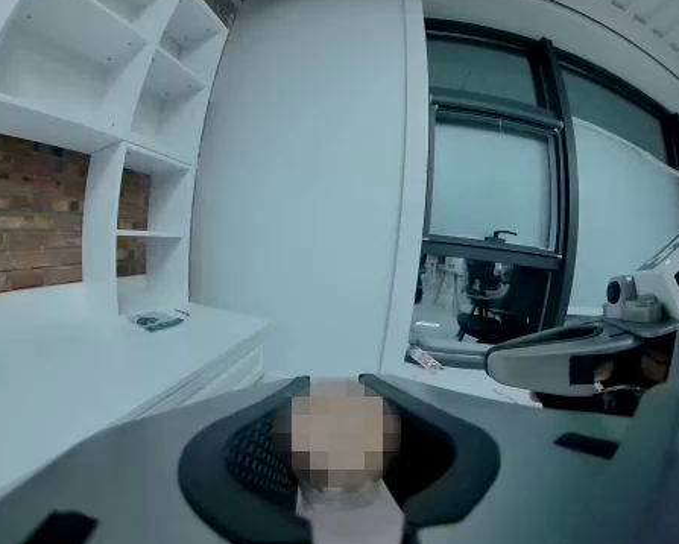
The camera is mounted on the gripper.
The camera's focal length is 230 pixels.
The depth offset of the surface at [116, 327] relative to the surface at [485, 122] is -637mm.
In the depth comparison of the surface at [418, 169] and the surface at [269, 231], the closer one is the surface at [418, 169].
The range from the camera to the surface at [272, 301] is 1028mm.
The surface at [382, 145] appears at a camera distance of 884mm.
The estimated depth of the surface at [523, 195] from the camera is 1078mm.
